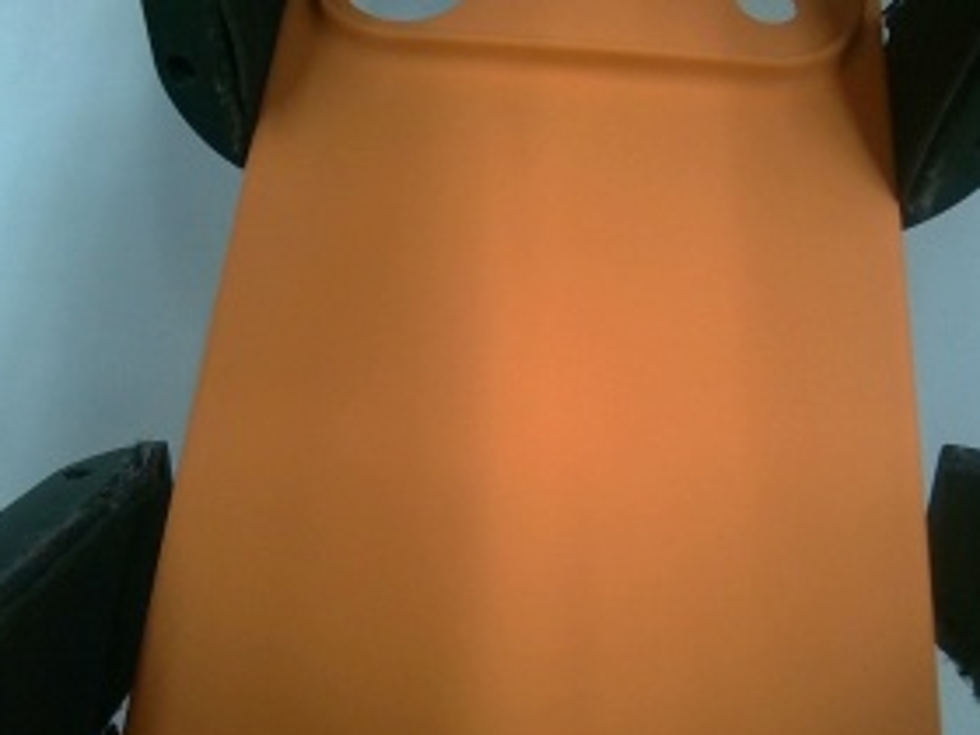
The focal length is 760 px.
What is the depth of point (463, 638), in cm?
7.3
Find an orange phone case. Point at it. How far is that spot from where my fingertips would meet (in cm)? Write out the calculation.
Where the fingertips would meet: at (544, 470), depth ≈ 11.4 cm
Orange phone case: at (544, 617), depth ≈ 7.4 cm
Forward = object depth − fingertip depth = 7.4 − 11.4 = -4.0 cm
Right of the fingertips ≈ -0.3 cm
Down from the fingertips ≈ 1.2 cm
Total distance = √(forward² + right² + down²) = √((-4.0)² + (-0.3)² + 1.2²) = 4.2 cm
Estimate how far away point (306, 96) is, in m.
0.093
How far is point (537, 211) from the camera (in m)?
0.085
